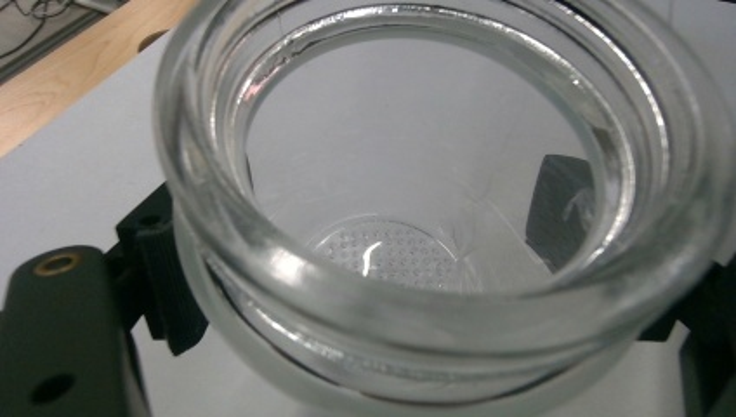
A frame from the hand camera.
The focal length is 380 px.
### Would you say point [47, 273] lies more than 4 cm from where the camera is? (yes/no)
yes

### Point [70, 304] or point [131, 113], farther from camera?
Point [131, 113], I'd say.

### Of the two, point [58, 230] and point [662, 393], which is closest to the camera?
It's point [662, 393].

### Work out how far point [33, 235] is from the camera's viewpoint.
Point [33, 235] sits about 21 cm away.

